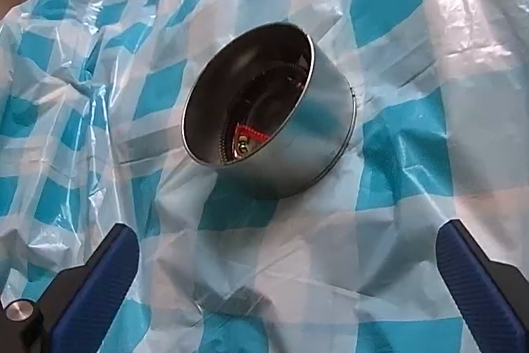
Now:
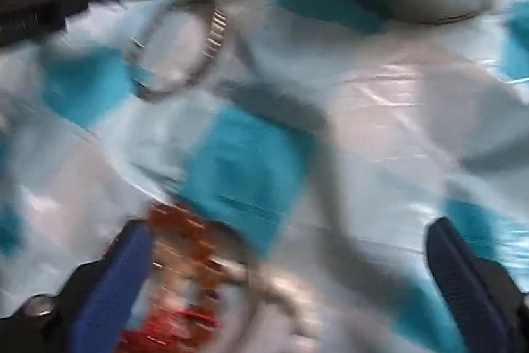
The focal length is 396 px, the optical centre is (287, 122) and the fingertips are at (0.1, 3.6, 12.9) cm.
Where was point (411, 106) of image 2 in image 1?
[307, 269]
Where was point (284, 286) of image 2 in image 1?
out of view
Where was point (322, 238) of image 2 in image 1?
out of view
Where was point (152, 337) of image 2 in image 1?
out of view
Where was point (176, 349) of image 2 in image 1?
out of view
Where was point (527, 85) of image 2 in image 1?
[383, 205]
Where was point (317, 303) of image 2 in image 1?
out of view
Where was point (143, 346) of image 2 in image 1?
out of view
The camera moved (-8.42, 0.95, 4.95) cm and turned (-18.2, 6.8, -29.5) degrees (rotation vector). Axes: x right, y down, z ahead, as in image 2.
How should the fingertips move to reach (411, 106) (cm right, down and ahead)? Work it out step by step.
In image 1: (307, 269)
Lens distortion: small
Without the rotation = (307, 269) rotated by (18.2, -6.8, 29.5) degrees = (221, 123)
Shift in x = 221 - 411 = -190 px
Pixels from centre = 221 - 287 = -66 px
Depth = (focal length · move right - pixels from centre · move ahead) / shift = (396 · (-8.42) - (-66) · 4.95) / (-190) = (-3334.32 - (-326.7)) / (-190) = -3007.62 / (-190) = 15.8 cm
Right of the camera ≈ 5.1 cm
Down from the camera ≈ -0.7 cm
From the fingertips = (right, down, depth) - fingertips = (5.1, -0.7, 15.8) - (0.1, 3.6, 12.9) = (5.0, -4.3, 2.9) cm
Between the fingers? no
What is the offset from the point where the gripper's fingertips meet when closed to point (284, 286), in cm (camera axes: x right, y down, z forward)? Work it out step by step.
In image 1: out of view, so can't triangulate
Depth by eye ≈ 14.2 cm
Right of the camera ≈ -0.1 cm
Down from the camera ≈ 6.2 cm
From the fingertips = (right, down, depth) - fingertips = (-0.1, 6.2, 14.2) - (0.1, 3.6, 12.9) = (-0.2, 2.6, 1.3) cm
Between the fingers? no
